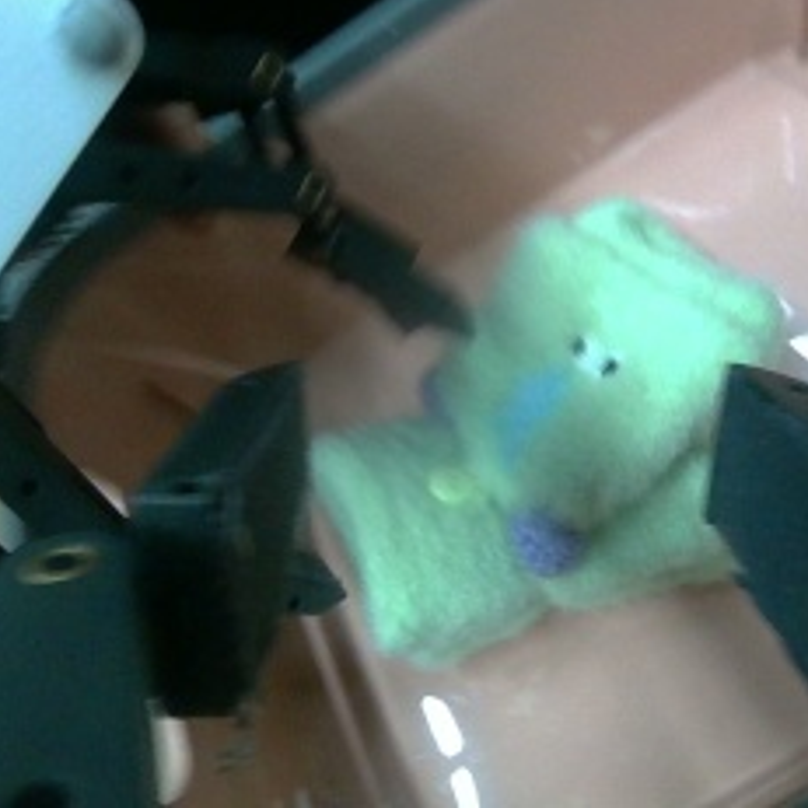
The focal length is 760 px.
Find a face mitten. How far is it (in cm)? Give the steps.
Location: (515, 501)
Edge pixels: (504, 264), (612, 600)
Apparent size = sqrt((612 - 504)**2 + (600 - 264)**2) = 353 px
Physical size ~ 8.4 cm
Depth = focal length * physical size / apparent size = 760 * 8.4 / 353 = 18.1 cm
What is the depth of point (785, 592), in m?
0.08
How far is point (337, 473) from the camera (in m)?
0.18
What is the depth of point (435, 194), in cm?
24.0
